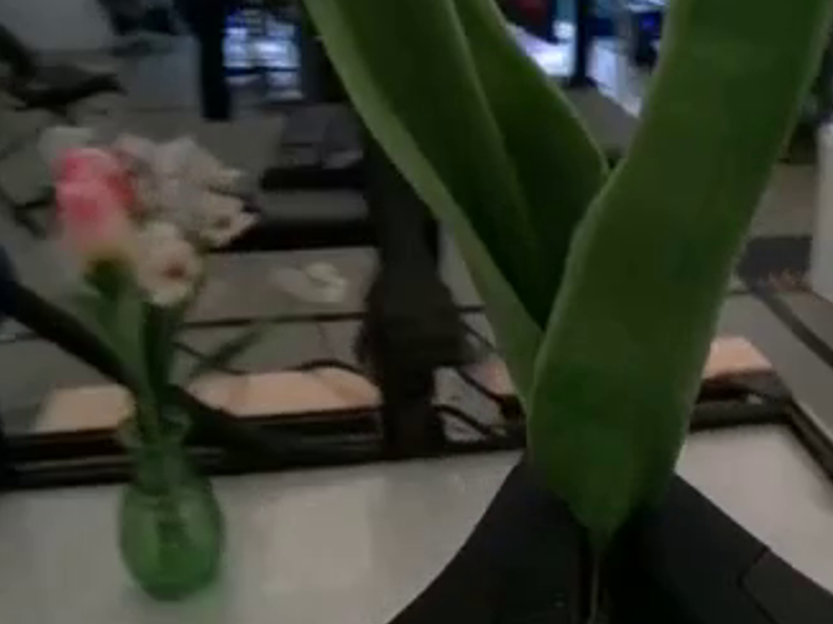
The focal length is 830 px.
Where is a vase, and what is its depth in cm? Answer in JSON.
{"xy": [167, 502], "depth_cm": 56.7}
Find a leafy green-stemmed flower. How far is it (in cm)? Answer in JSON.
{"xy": [599, 251], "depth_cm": 8.6}
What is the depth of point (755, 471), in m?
0.740
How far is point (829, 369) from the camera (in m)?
2.652
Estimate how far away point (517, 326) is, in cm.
9.9
